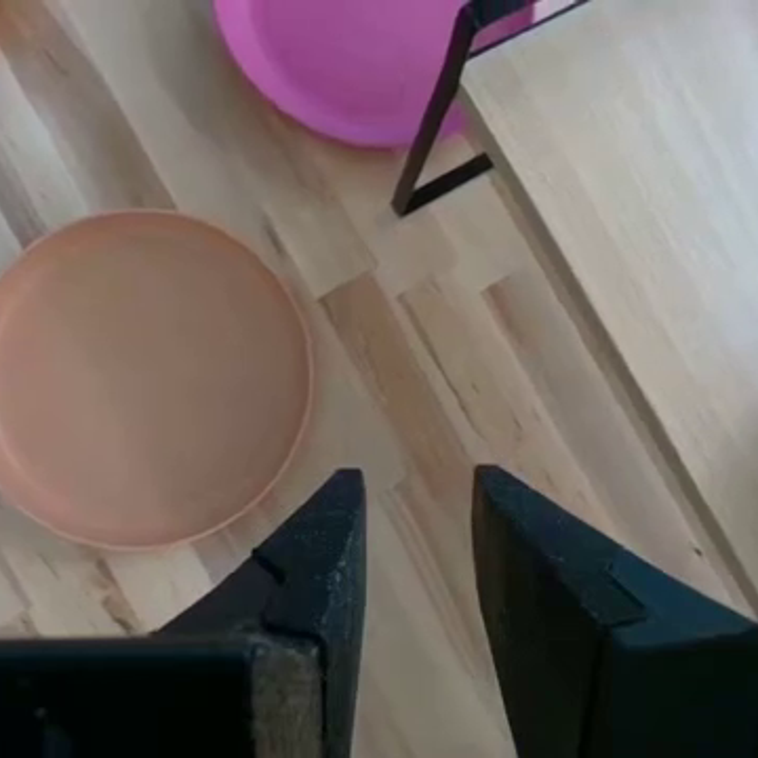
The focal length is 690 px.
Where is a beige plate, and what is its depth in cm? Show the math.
Position in the image: (135, 377)
Opposite edges: (15, 503), (257, 261)
Span in pixels = √((257 - 15)² + (503 - 261)²) = 342 px
Actual span ≈ 18.9 cm
Depth = focal length × actual span / span in pixels = 690 × 18.9 / 342 = 38.1 cm
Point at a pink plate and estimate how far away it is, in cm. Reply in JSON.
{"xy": [335, 55], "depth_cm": 42.3}
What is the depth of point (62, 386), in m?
0.384
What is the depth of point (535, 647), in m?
0.078
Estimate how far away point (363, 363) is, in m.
0.408
